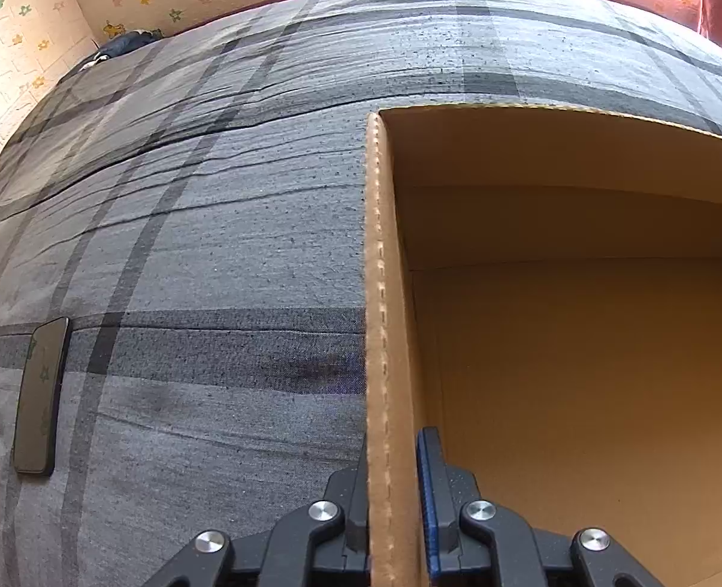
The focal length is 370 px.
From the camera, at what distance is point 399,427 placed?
81 mm

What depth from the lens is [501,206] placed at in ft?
0.56

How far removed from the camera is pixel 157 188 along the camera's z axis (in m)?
0.35

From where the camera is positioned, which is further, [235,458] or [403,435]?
[235,458]

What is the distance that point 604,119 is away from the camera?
4.69 inches

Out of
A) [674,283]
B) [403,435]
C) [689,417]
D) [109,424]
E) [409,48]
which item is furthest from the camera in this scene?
[409,48]

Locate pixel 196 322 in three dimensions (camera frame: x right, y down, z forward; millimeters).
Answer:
(-114, 17, 239)

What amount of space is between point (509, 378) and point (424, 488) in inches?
4.36

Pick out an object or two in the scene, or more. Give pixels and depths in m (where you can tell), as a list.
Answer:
- dark phone (42, 399)
- open cardboard box (383, 315): 0.088 m

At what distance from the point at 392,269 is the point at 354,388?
0.11 meters

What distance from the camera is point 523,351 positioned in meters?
0.18

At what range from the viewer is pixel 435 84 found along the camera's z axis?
0.34 metres

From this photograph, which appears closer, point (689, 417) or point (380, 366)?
point (380, 366)

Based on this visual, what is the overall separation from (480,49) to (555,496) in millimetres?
487

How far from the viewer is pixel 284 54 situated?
0.48 metres

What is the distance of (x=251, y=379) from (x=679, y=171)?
26.2 cm

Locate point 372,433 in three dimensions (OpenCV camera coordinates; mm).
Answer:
(2, 29, 74)

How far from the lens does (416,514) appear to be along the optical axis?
3.25 inches
